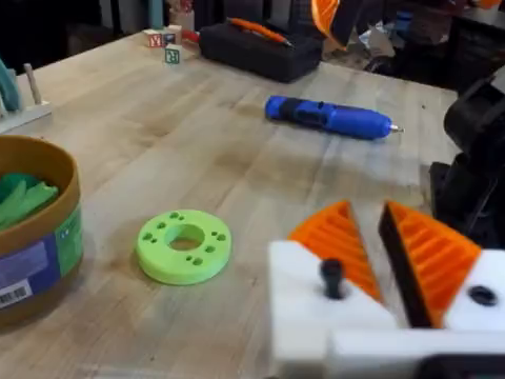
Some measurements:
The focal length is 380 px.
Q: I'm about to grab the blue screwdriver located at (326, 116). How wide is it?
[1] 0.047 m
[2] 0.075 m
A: [1]
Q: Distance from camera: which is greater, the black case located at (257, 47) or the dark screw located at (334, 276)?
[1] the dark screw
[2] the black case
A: [2]
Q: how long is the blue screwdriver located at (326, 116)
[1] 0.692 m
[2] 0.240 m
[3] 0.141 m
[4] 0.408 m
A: [2]
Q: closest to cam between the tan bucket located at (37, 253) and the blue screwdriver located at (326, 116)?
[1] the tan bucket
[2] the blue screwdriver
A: [1]
